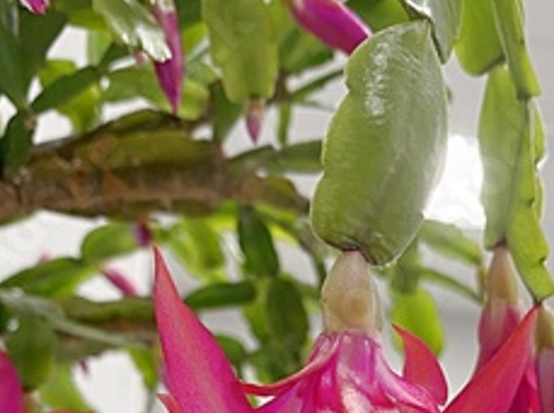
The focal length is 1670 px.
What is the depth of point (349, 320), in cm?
24.3
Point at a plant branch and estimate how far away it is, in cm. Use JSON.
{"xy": [68, 187], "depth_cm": 31.1}
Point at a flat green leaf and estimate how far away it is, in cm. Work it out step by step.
Pixel: (383, 146)
Edges: (361, 249), (414, 22)
Apparent size = √((414 - 361)² + (249 - 22)²) = 233 px
Physical size ≈ 3.4 cm
Distance = focal length · physical size / apparent size = 1670 · 3.4 / 233 = 24.4 cm
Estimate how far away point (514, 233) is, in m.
0.270
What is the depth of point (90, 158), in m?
0.310
